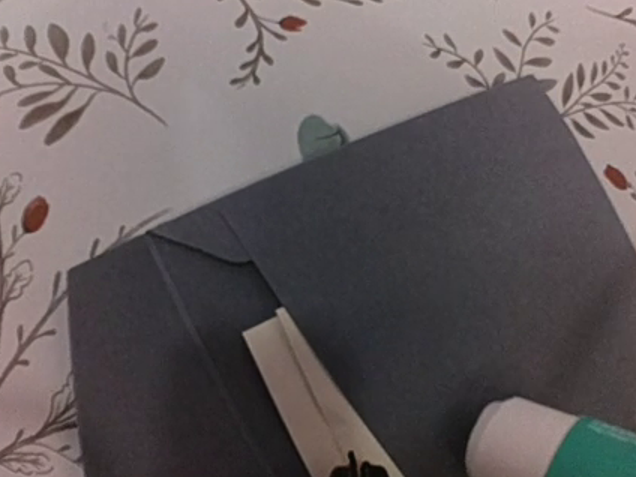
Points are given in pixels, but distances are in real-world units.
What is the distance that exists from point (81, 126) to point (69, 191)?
15 millimetres

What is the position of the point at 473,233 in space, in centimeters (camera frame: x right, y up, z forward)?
(3.6, 0.1, 11.4)

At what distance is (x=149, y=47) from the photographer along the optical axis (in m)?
0.111

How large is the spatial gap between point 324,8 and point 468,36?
4.1 centimetres

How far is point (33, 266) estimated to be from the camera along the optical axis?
96 mm

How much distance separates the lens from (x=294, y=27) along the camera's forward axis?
0.119 m

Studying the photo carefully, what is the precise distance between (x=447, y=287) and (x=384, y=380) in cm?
2.5

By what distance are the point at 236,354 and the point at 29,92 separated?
0.076m

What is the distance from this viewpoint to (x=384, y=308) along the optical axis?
0.106 meters

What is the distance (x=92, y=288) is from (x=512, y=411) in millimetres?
87

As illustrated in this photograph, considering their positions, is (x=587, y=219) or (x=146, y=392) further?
(x=587, y=219)

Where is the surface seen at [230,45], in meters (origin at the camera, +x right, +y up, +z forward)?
(-0.021, 0.046, 0.115)

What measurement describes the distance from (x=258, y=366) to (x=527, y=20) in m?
0.124

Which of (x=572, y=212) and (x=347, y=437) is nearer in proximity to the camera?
(x=347, y=437)

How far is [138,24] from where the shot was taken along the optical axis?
11.2 cm

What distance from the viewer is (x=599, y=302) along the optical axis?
117 millimetres

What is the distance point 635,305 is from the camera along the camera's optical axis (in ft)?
0.391

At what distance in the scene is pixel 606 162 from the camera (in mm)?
130

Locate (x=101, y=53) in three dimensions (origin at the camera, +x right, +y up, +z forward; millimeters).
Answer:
(-52, 43, 109)

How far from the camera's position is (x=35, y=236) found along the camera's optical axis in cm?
9.7

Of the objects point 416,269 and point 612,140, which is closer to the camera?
point 416,269
